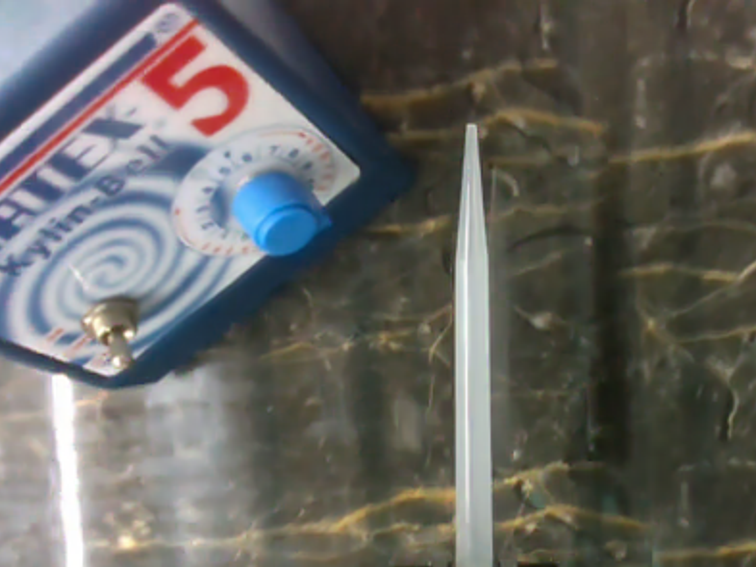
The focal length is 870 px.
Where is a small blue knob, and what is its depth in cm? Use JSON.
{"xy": [276, 208], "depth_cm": 23.9}
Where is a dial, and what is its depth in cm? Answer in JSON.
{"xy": [272, 150], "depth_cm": 24.2}
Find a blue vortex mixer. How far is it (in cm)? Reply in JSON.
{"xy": [129, 154], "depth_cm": 21.6}
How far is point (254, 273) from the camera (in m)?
0.282
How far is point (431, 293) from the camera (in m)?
0.319
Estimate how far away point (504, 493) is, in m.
0.324
